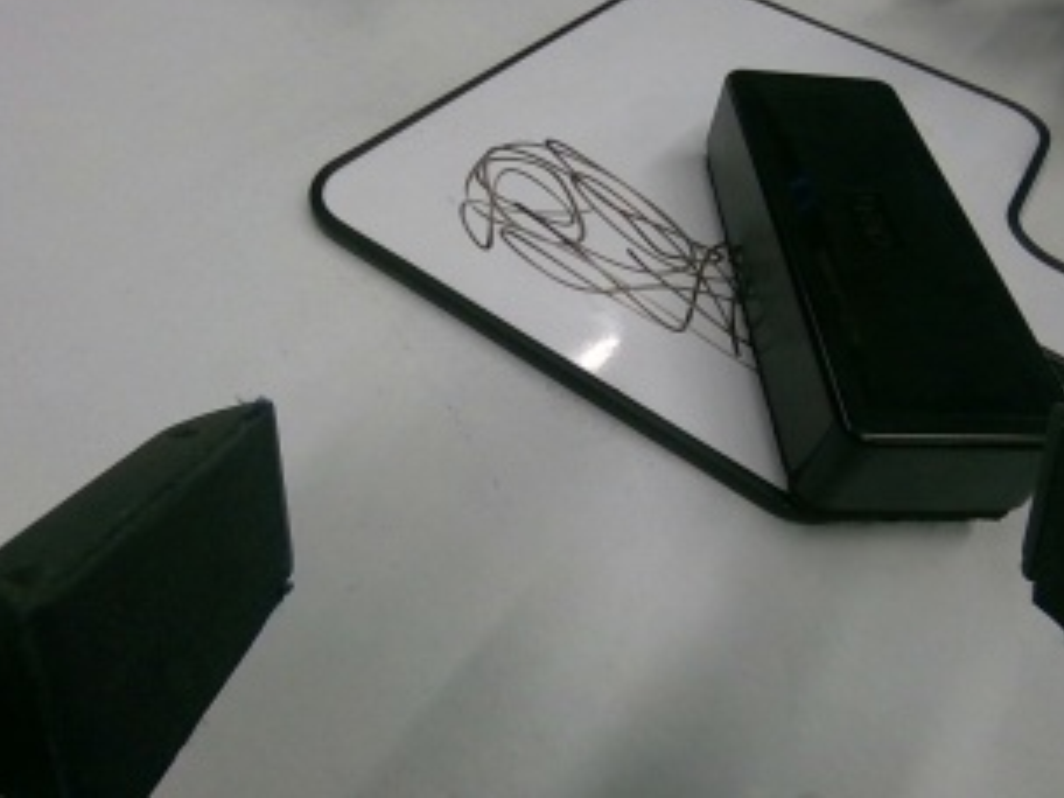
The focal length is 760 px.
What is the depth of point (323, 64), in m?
0.25
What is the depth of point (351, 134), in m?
0.22
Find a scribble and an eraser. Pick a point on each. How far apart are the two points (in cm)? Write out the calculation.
Scribble: pixel (600, 229), depth ≈ 20.5 cm
Eraser: pixel (869, 288), depth ≈ 15.6 cm
Gap in the image plane ≈ 5.9 cm
Depth gap = 20.5 - 15.6 = 4.9 cm
Straight-line distance = √(gap in the image plane² + depth gap²) = √(5.9² + 4.9²) = 7.7 cm
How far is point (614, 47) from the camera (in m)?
0.27
